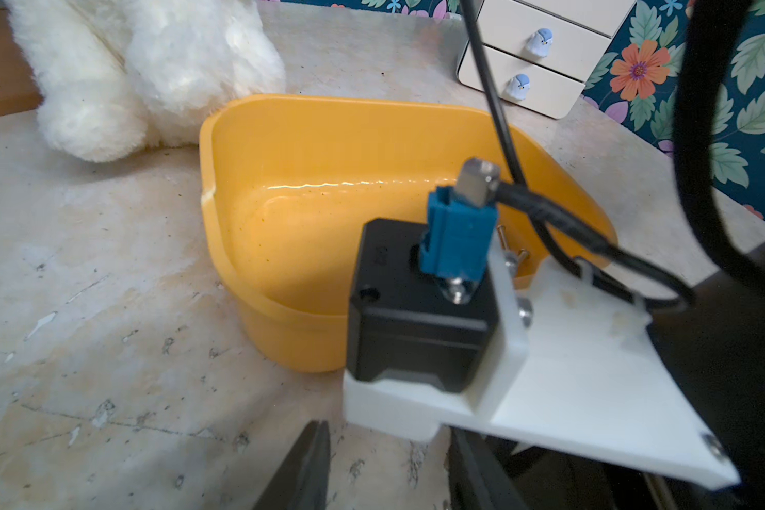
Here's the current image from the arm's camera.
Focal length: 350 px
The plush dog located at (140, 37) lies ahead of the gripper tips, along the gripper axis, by 12 cm.
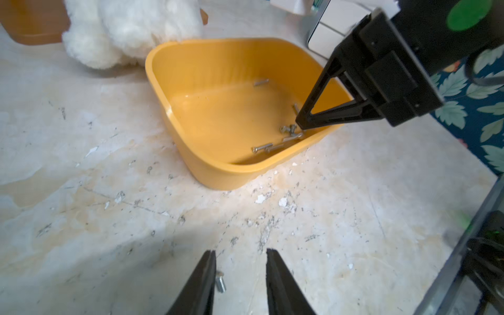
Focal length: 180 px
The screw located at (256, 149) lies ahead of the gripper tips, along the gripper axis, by 14 cm.
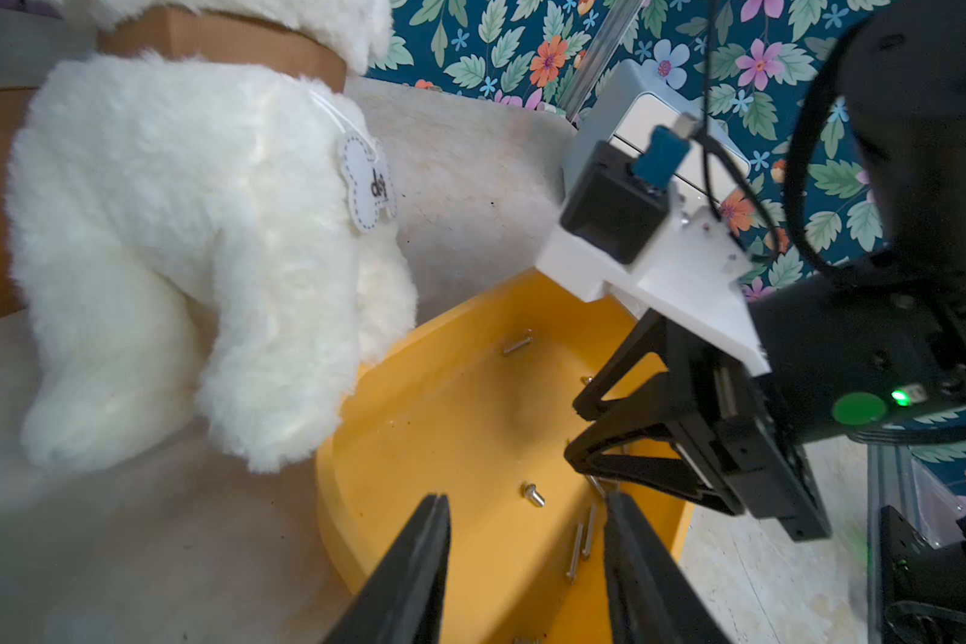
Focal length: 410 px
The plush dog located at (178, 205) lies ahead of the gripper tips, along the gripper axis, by 7 cm.
